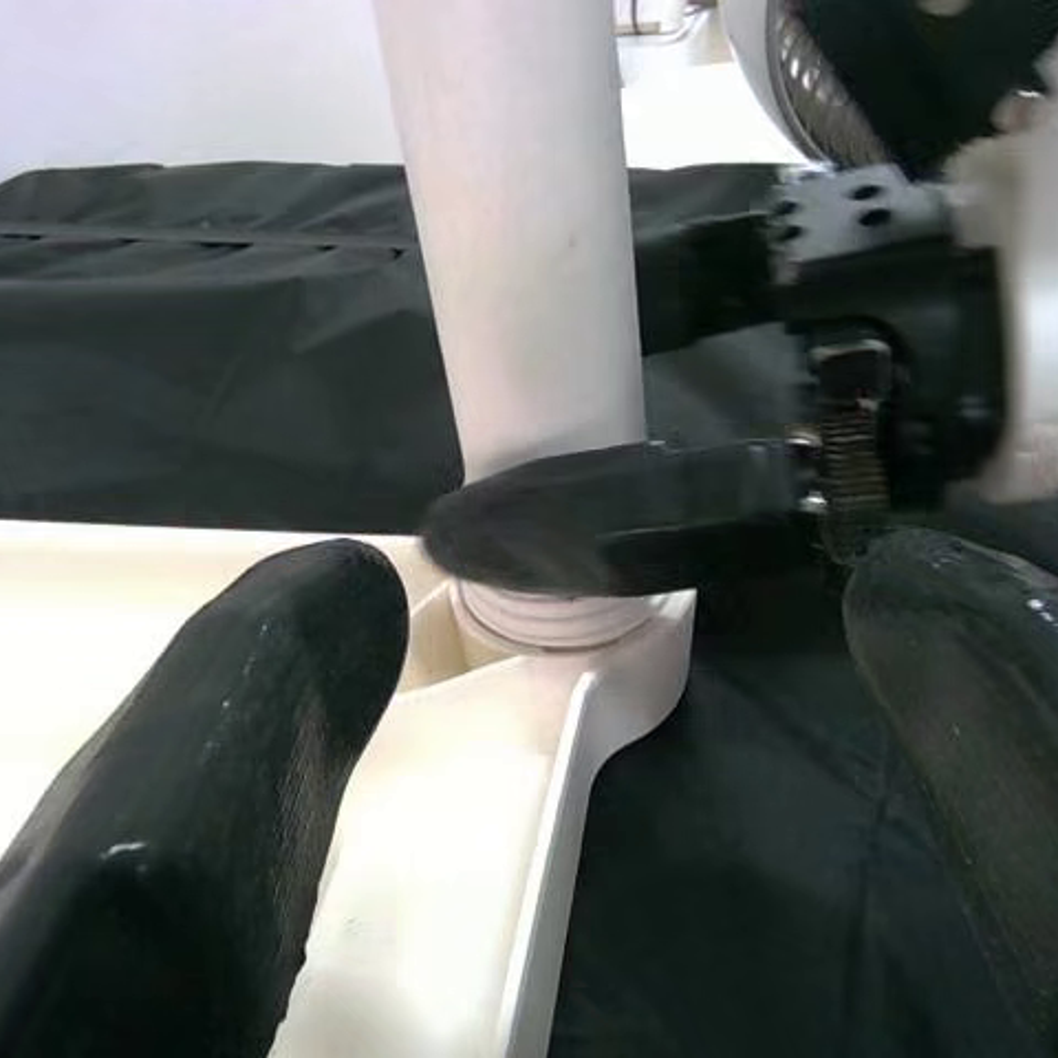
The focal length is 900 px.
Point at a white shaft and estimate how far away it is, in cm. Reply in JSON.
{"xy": [505, 93], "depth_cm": 13.9}
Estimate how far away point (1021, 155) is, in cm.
13.1
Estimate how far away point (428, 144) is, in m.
0.146
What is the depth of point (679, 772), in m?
0.186
